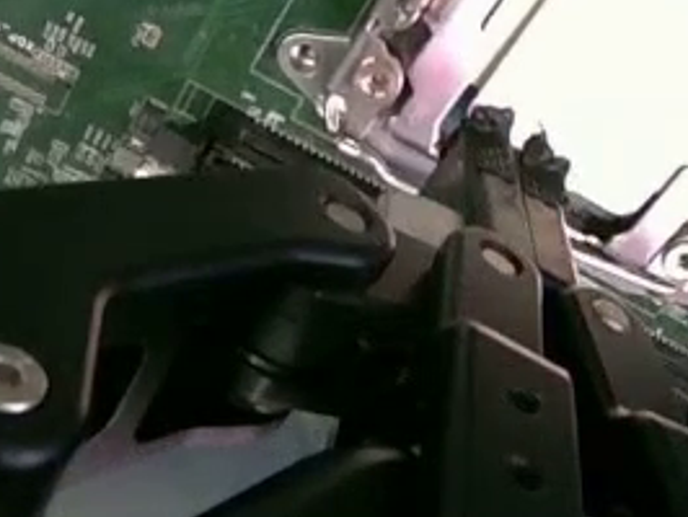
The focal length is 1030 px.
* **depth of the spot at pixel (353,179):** 19.7 cm.
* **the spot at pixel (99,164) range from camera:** 20.1 cm.
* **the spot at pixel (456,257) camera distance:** 11.5 cm.
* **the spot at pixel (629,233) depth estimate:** 19.1 cm.
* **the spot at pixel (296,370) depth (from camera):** 10.9 cm.
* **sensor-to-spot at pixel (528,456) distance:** 8.3 cm.
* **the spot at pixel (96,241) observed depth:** 9.1 cm.
